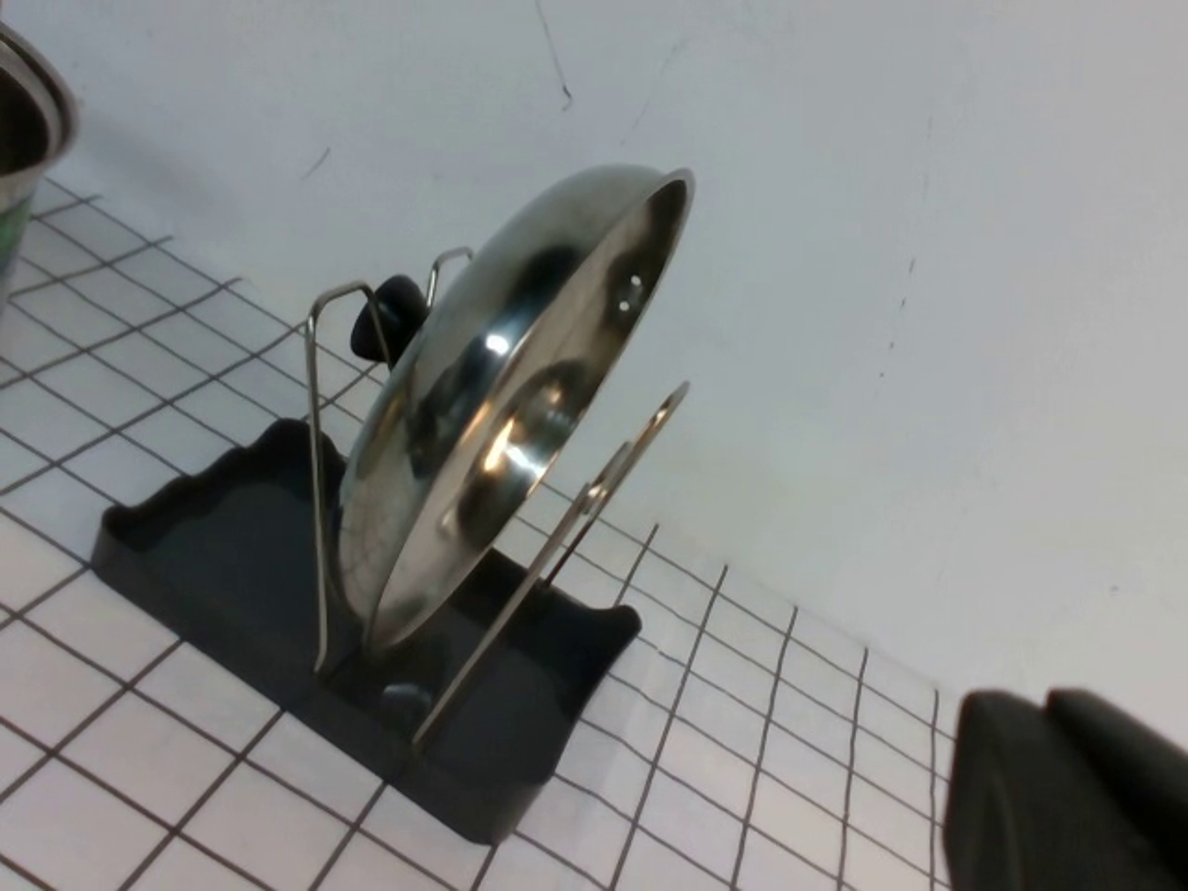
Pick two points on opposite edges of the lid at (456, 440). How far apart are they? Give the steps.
Actual span ~ 18.6 cm
Opposite edges: (349, 604), (636, 167)
Apparent span = sqrt((636 - 349)**2 + (604 - 167)**2) = 523 px
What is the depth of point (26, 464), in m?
0.482
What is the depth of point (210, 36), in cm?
63.7
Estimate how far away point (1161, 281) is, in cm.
55.4
